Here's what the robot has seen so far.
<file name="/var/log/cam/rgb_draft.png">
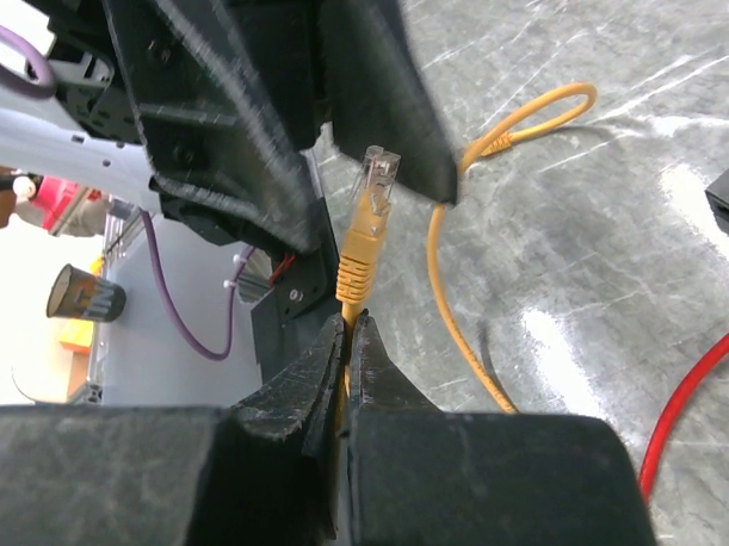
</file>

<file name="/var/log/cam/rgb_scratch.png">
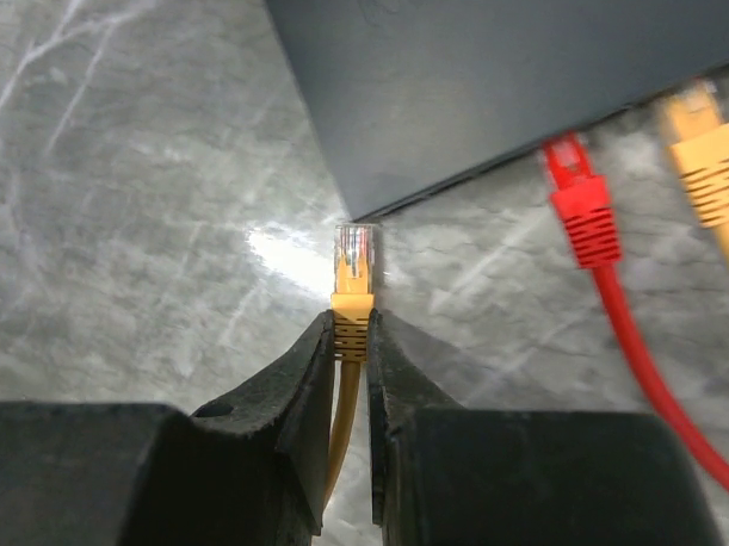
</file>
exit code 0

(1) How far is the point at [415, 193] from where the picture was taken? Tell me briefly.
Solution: 12 cm or so.
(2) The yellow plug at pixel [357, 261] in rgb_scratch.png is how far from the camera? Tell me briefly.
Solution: 15 cm, roughly.
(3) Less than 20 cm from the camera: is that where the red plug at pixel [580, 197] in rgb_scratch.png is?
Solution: yes
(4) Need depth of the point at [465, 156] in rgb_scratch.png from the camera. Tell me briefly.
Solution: That's 12 cm.
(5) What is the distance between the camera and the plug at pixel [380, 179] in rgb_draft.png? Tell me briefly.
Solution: Around 12 cm.
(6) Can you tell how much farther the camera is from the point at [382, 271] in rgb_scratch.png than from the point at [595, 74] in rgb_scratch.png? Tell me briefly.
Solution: 5 cm behind.
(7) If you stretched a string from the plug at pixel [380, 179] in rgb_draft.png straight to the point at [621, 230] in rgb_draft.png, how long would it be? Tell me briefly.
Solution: The distance is about 21 cm.
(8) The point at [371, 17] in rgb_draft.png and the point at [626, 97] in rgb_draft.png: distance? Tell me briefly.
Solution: Looks like 24 cm.
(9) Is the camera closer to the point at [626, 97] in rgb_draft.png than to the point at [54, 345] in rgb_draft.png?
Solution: yes
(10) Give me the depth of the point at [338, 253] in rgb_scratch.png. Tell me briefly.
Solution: It's roughly 15 cm from the lens.
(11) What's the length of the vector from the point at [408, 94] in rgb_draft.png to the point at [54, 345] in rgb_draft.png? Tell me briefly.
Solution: That's roughly 142 cm.
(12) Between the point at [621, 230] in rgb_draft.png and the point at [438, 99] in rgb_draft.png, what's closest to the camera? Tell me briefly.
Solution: The point at [621, 230] in rgb_draft.png is nearer the lens.
